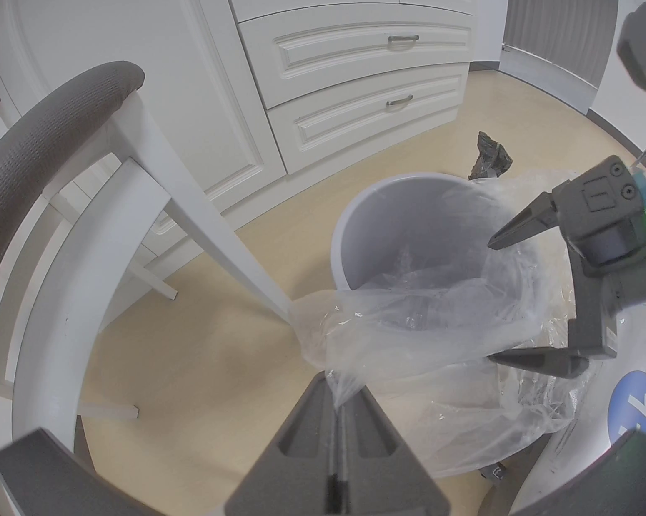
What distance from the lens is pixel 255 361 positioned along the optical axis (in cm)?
39.5

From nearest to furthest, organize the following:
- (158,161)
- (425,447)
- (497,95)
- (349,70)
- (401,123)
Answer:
(158,161) < (425,447) < (349,70) < (401,123) < (497,95)

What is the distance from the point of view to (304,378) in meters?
0.36

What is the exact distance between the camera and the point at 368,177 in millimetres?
616

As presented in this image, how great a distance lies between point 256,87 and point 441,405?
0.67 m

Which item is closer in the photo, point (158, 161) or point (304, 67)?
point (158, 161)

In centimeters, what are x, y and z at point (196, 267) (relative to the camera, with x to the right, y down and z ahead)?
(-35.1, 2.5, 55.1)

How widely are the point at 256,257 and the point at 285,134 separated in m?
0.31

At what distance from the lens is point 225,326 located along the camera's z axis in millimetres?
447

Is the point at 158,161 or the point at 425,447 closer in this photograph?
the point at 158,161

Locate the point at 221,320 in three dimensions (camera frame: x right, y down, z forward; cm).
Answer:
(-23.2, 14.0, 45.6)

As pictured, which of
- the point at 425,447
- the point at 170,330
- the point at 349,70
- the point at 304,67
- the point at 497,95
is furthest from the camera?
the point at 497,95

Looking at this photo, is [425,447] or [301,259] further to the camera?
[301,259]

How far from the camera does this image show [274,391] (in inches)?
14.14

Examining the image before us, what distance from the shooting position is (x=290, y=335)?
41.3 centimetres

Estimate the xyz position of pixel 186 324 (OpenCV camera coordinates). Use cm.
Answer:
(-33.5, 16.0, 46.6)

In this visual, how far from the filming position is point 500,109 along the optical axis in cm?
80.5

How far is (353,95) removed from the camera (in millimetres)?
468

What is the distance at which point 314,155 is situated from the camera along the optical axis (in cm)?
54.6

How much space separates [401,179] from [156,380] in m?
0.65

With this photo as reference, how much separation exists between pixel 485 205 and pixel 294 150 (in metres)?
0.44

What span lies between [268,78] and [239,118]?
0.10 m

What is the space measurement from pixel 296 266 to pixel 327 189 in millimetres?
262
